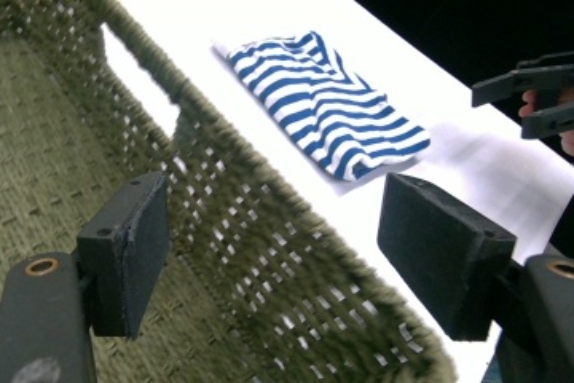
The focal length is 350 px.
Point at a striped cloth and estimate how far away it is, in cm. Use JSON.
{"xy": [334, 115], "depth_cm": 33.5}
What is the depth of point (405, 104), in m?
0.448
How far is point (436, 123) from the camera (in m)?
0.442
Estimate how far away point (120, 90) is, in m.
0.208
